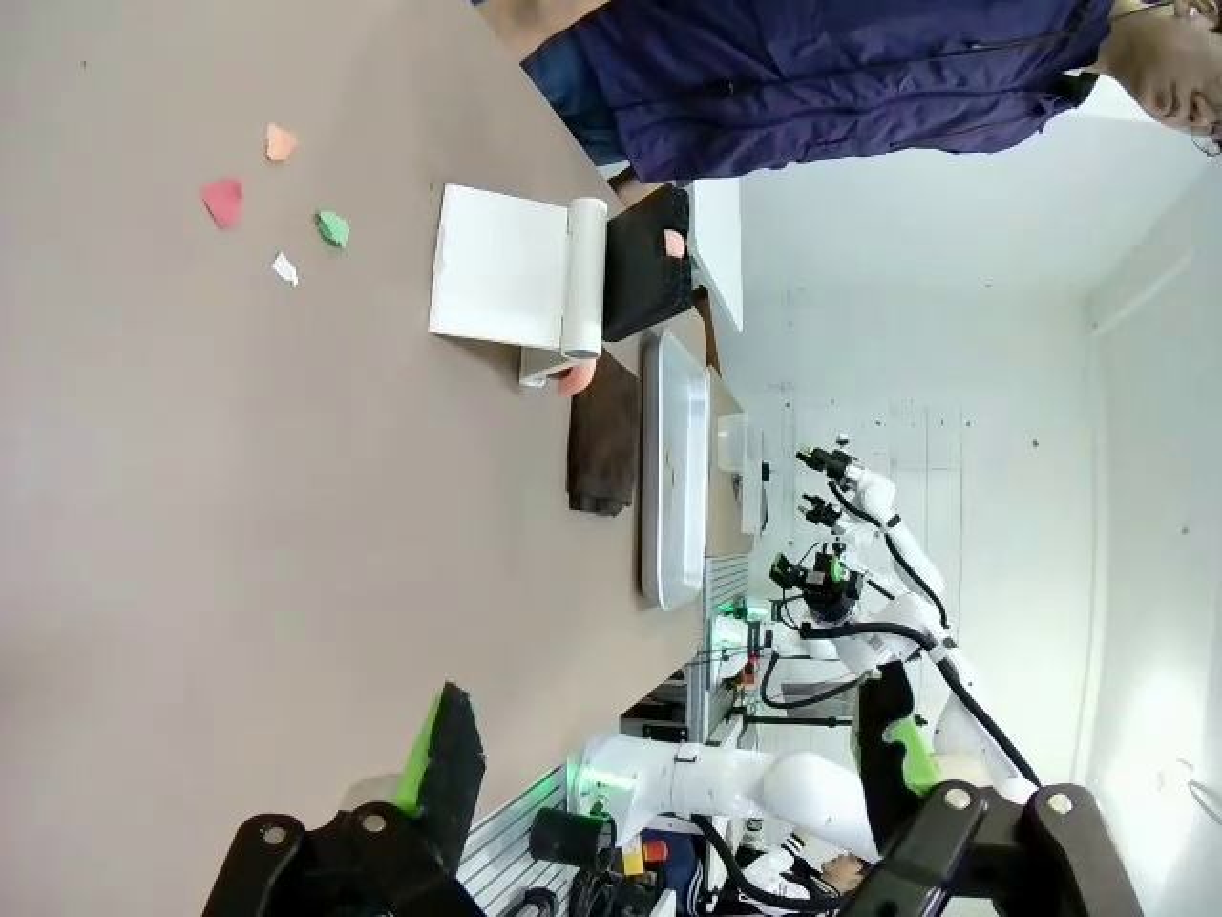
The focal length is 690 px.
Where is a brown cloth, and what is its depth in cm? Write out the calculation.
Position in the image: (604, 421)
Edges: (599, 512), (609, 356)
Size in pixels = √((609 − 599)² + (512 − 356)²) = 156 px
Real size ≈ 16.1 cm
Depth = focal length × real size / size in pixels = 690 × 16.1 / 156 = 71.2 cm
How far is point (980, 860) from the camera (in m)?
0.078
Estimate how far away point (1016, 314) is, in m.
3.312
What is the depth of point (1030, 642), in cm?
315.9
